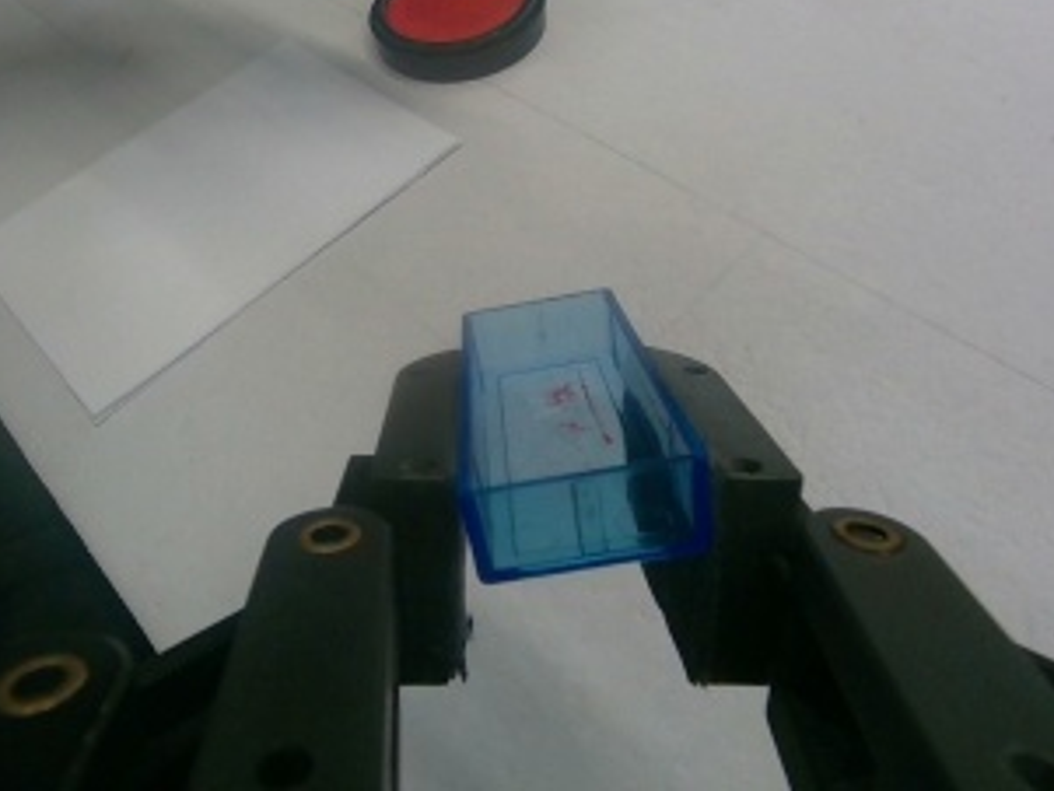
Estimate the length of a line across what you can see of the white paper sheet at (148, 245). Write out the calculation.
Actual size ≈ 14.7 cm
Edge pixels: (31, 335), (359, 84)
Size in pixels = √((359 − 31)² + (335 − 84)²) = 413 px
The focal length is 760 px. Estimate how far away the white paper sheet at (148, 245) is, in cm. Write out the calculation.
Depth = focal length × actual size / size in pixels = 760 × 14.7 / 413 = 27.1 cm
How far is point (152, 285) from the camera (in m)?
0.25
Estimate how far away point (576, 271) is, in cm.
23.0
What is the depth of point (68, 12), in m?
0.35
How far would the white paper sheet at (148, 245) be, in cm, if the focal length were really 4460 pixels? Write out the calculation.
Depth = focal length × actual size / size in pixels = 4460 × 14.7 / 413 = 158.7 cm
